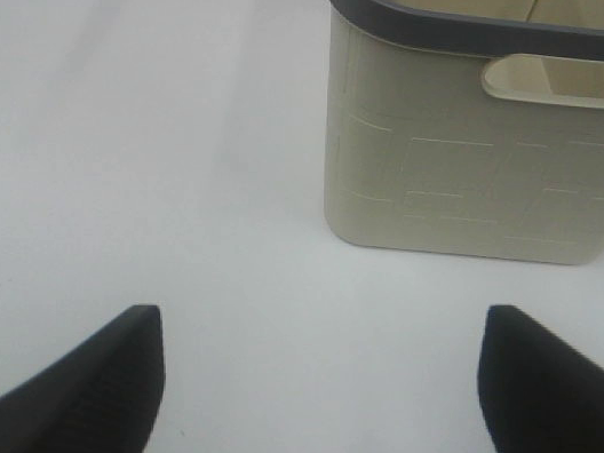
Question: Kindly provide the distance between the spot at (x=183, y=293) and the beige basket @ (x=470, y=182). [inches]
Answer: 8.2

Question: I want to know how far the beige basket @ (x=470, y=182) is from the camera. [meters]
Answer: 0.340

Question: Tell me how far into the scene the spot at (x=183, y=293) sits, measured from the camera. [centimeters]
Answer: 40.4

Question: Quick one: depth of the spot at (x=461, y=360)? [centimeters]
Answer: 38.0

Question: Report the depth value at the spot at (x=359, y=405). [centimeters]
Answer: 36.1

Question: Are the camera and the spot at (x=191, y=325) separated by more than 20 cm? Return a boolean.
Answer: True

